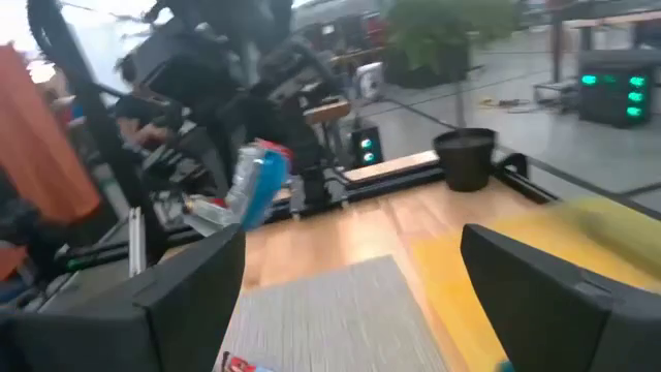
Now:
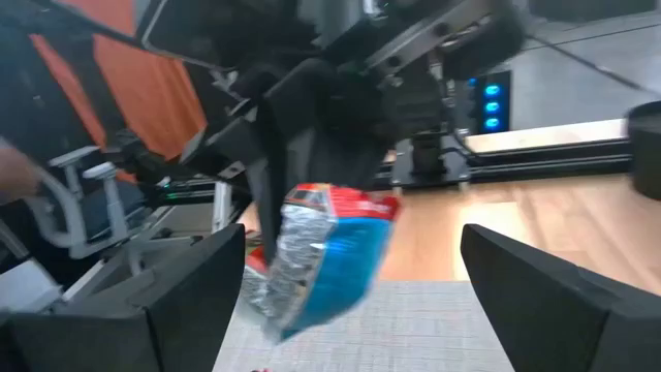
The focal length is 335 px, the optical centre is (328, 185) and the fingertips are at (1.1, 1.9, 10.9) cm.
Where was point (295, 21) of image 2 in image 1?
[229, 77]
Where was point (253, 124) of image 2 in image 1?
[206, 131]
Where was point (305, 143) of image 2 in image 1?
[241, 134]
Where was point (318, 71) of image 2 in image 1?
[247, 98]
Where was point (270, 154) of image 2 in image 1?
[218, 147]
